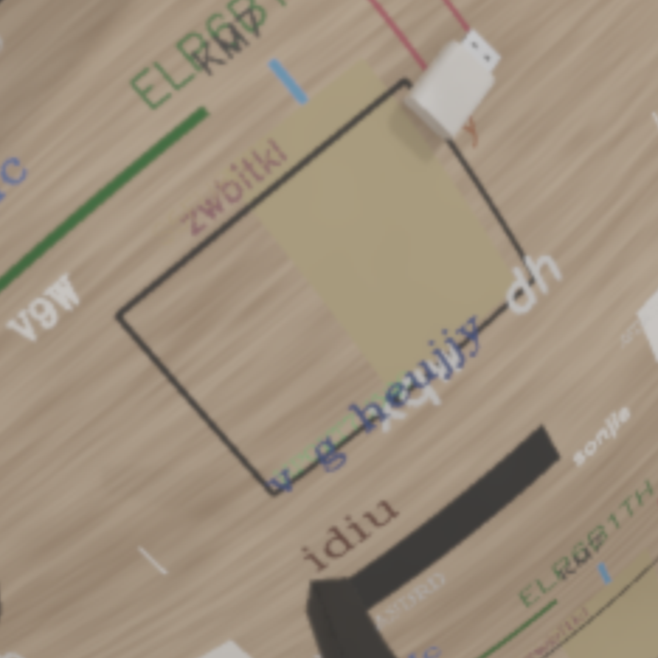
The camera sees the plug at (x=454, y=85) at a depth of 20 cm.
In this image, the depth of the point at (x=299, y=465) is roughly 23 cm.
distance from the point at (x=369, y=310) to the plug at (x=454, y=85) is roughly 8 cm
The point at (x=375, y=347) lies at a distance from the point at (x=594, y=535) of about 15 cm.
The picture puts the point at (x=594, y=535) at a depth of 27 cm.
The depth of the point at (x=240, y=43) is 19 cm.
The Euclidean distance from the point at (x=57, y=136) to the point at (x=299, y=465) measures 14 cm.
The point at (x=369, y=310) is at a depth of 22 cm.
